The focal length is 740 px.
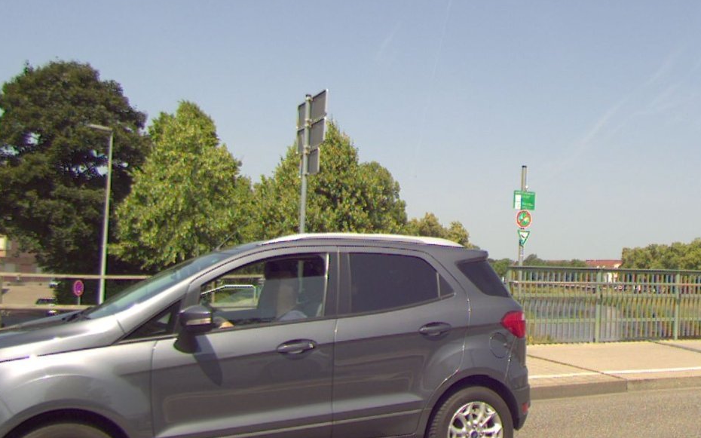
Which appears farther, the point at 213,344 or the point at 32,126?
the point at 32,126

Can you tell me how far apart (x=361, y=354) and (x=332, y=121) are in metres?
29.4

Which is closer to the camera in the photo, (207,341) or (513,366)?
(207,341)

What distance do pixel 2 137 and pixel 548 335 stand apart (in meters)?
41.7

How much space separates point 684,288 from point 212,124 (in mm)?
52278

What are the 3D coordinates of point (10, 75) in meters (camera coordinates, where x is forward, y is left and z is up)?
(40.95, 17.37, 7.08)

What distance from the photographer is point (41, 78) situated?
133 feet

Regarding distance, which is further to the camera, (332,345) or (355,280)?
(355,280)

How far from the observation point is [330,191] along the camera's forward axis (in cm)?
3351

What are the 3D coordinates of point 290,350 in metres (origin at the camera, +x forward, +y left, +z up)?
(4.49, 0.35, -0.76)

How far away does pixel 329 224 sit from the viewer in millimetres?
31827

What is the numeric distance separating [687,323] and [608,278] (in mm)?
2238

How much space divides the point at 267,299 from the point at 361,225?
2812 centimetres

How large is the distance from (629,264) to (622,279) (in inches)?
11.4

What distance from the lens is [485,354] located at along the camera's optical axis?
5.01 metres

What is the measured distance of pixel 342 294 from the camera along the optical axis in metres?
6.34

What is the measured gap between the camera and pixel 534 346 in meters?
5.16

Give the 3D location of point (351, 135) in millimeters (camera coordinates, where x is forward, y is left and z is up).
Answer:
(33786, -120, 3617)

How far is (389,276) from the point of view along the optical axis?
529 cm

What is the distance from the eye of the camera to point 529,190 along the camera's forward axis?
12748mm

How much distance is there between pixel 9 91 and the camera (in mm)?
40258

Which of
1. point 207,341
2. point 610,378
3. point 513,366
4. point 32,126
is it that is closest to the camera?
point 207,341

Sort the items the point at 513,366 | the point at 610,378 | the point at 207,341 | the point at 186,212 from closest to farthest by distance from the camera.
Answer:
the point at 207,341, the point at 513,366, the point at 610,378, the point at 186,212
